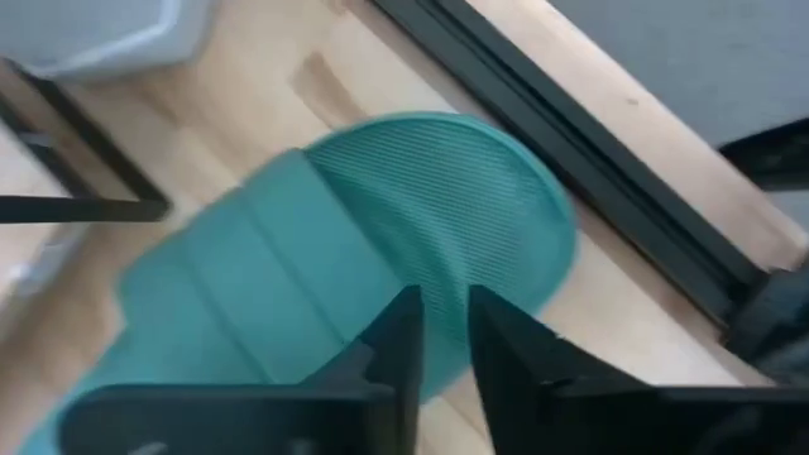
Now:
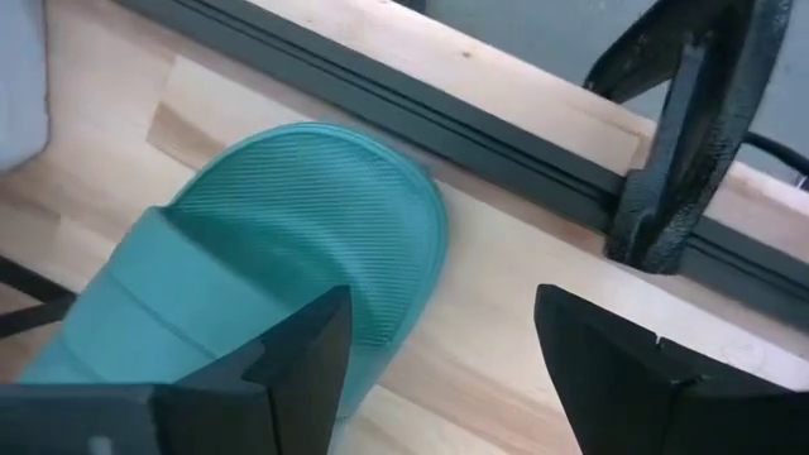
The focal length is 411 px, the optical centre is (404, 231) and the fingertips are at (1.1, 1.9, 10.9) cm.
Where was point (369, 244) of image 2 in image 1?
[482, 252]
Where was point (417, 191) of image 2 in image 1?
[559, 219]
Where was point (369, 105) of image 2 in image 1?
[528, 119]
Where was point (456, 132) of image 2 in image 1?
[606, 173]
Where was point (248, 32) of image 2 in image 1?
[427, 7]
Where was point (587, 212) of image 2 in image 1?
[707, 292]
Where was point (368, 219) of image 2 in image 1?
[490, 227]
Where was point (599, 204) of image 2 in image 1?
[723, 288]
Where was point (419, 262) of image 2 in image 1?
[527, 286]
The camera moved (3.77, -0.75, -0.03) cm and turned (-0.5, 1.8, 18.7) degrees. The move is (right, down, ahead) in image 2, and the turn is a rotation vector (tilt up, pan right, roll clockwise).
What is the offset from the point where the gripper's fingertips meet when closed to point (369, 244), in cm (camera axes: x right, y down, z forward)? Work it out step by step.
In image 1: (482, 252)
Lens distortion: small
Corrected for the turn = (482, 252) rotated by (0.5, -1.8, -18.7) degrees = (471, 224)
Parallax in x = 471 - 369 = 102 px
Pixels from centre = 471 - 404 = 67 px
Depth = (focal length · move right - pixels from centre · move ahead) / parallax = (411 · 3.77 - 67 · (-0.03)) / 102 = (1549.47 - (-2.01)) / 102 = 1551.48 / 102 = 15.2 cm
Right of the camera = (x - centre x) · depth / focal length = (369 - 404) · 15.2 / 411 = -1.3 cm
Down from the camera = (y - centre y) · depth / focal length = (244 - 231) · 15.2 / 411 = 0.5 cm
Offset = (right, down, depth) - fingertips = (-1.3, 0.5, 15.2) - (1.1, 1.9, 10.9) = (-2.4, -1.4, 4.3) cm
Is that point where the fingertips would close? no
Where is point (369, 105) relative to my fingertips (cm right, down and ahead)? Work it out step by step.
In image 1: (528, 119)
Lens distortion: small
Corrected for the turn = (528, 119) rotated by (0.5, -1.8, -18.7) degrees = (472, 84)
Parallax in x = 472 - 369 = 103 px
Pixels from centre = 472 - 404 = 68 px
Depth = (focal length · move right - pixels from centre · move ahead) / parallax = (411 · 3.77 - 68 · (-0.03)) / 103 = (1549.47 - (-2.04)) / 103 = 1551.51 / 103 = 15.1 cm
Right of the camera = (x - centre x) · depth / focal length = (369 - 404) · 15.1 / 411 = -1.3 cm
Down from the camera = (y - centre y) · depth / focal length = (105 - 231) · 15.1 / 411 = -4.6 cm
Offset = (right, down, depth) - fingertips = (-1.3, -4.6, 15.1) - (1.1, 1.9, 10.9) = (-2.4, -6.5, 4.2) cm
Is that point where the fingertips would close? no
